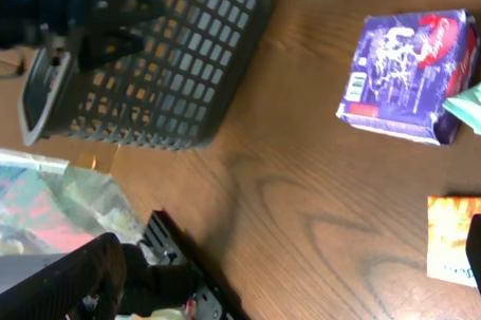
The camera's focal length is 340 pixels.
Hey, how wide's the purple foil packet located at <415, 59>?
125 millimetres.
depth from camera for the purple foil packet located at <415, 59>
341 millimetres.
